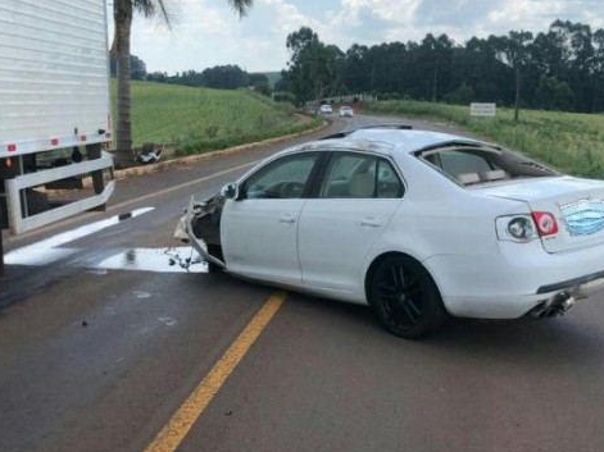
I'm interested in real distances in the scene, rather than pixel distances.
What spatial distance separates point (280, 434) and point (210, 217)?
386 centimetres

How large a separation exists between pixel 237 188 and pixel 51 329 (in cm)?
206

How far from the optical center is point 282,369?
5.21 metres

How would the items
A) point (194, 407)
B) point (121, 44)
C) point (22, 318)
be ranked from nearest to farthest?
point (194, 407), point (22, 318), point (121, 44)

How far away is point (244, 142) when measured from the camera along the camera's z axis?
31.8 metres

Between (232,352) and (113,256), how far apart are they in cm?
392

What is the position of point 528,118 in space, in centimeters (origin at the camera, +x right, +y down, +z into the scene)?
(2133, -1014, 7293)

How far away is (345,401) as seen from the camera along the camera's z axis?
4652mm

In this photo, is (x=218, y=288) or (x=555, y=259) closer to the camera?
(x=555, y=259)

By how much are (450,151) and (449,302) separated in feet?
4.65

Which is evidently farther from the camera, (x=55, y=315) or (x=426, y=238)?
(x=55, y=315)

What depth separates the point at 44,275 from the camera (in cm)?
816

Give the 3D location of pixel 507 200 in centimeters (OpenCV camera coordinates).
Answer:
(139, -17, 527)

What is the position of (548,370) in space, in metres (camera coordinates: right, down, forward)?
(1.65, 0.97, 5.19)

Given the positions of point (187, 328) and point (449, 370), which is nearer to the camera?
point (449, 370)

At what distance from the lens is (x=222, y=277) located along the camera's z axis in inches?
312

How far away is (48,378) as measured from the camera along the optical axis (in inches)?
204

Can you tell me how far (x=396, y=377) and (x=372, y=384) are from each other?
22cm

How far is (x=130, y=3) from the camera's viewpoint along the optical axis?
21.6 m

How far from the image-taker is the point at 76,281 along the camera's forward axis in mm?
7914

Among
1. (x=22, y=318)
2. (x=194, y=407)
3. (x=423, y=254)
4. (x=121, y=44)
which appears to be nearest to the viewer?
(x=194, y=407)

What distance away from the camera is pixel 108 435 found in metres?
4.23

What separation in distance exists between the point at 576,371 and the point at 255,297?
3000 millimetres
